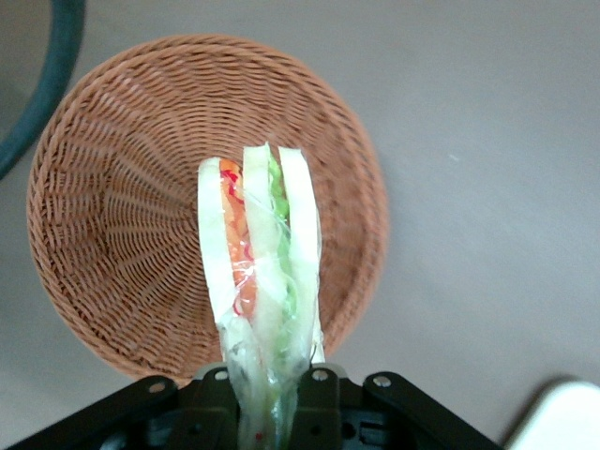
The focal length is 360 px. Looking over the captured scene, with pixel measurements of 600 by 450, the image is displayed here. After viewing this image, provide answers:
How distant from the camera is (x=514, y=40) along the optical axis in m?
0.310

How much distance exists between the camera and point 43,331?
14.50 inches

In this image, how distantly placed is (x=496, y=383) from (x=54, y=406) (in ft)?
1.470

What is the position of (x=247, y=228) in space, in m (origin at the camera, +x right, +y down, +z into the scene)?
(-0.020, -0.001, 0.136)

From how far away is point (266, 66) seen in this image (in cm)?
27.1

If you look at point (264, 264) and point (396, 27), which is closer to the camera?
point (264, 264)

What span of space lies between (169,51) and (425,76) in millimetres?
213

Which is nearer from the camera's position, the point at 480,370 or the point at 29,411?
the point at 480,370

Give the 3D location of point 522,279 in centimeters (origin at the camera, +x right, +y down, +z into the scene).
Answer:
(20.3, 4.6, 33.4)

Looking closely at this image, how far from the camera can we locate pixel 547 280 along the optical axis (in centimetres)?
33.3

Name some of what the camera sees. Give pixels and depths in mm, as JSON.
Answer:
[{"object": "tray", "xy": [562, 416], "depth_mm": 342}, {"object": "sandwich", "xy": [259, 282], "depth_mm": 131}]

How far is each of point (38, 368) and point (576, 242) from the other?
53.9 centimetres

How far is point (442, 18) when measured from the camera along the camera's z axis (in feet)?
1.020

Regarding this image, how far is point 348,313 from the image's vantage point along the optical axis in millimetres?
292

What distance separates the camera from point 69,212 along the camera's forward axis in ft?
1.035

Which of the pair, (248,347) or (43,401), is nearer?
(248,347)

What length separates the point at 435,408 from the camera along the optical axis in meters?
0.100

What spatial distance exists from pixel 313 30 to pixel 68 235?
280 mm
